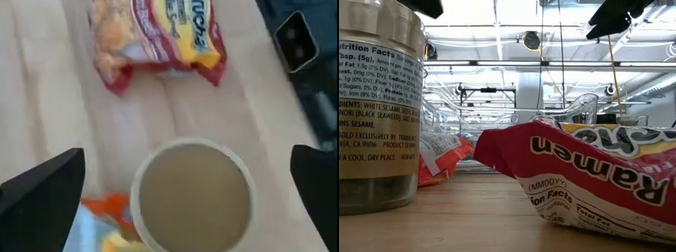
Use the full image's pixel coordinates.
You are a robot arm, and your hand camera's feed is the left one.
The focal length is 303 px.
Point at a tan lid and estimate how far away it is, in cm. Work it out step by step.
Location: (194, 198)
Endpoints: (129, 202), (256, 202)
Span in pixels = 256 - 129 = 127 px
True span ~ 5.4 cm
Distance = focal length * true span / span in pixels = 303 * 5.4 / 127 = 12.9 cm
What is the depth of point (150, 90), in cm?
26.0
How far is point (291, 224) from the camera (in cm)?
23.1
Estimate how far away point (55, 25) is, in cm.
27.5
